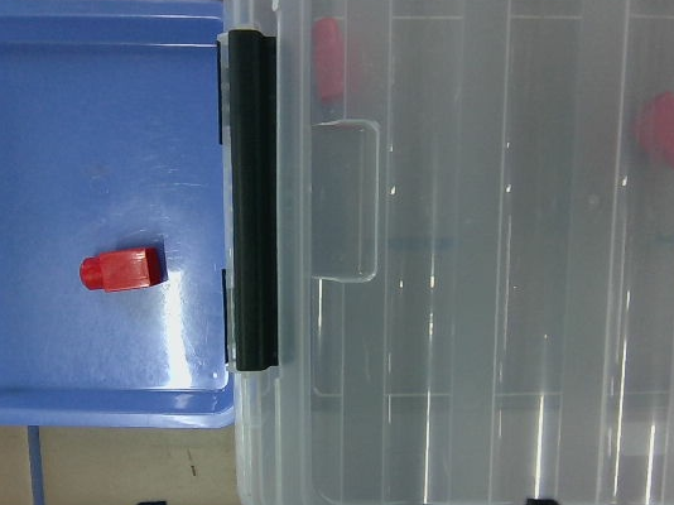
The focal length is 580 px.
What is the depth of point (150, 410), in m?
0.481
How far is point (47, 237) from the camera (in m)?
0.485
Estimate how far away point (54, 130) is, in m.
0.475
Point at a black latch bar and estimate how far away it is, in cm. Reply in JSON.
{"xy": [251, 198], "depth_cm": 30.9}
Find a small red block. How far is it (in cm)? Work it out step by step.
Position in the image: (124, 269)
Edge pixels: (79, 275), (161, 265)
Apparent size = √((161 − 79)² + (275 − 265)²) = 83 px
Real size ≈ 6.3 cm
Depth = focal length × real size / apparent size = 580 × 6.3 / 83 = 44.0 cm
